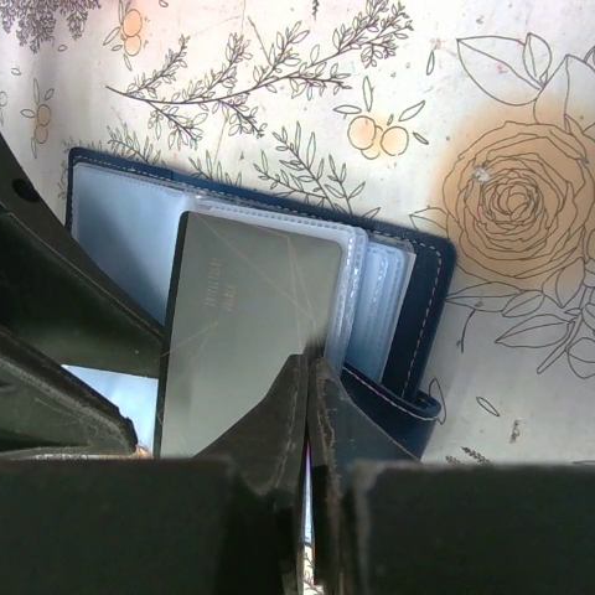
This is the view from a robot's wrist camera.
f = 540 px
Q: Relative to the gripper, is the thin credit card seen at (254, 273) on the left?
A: Yes
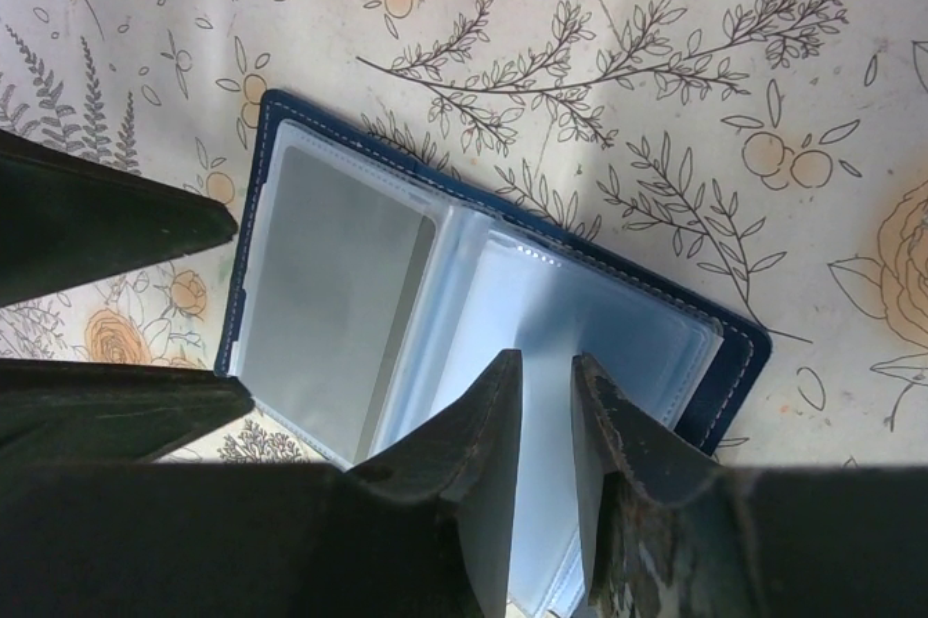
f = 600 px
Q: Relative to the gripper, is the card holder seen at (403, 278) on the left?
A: Yes
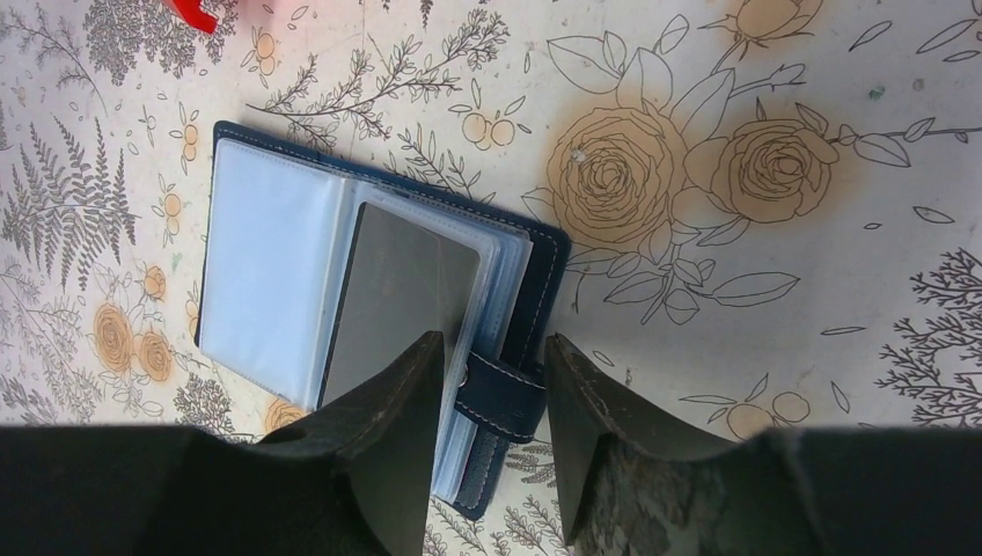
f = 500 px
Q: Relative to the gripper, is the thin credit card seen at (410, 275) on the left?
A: Yes
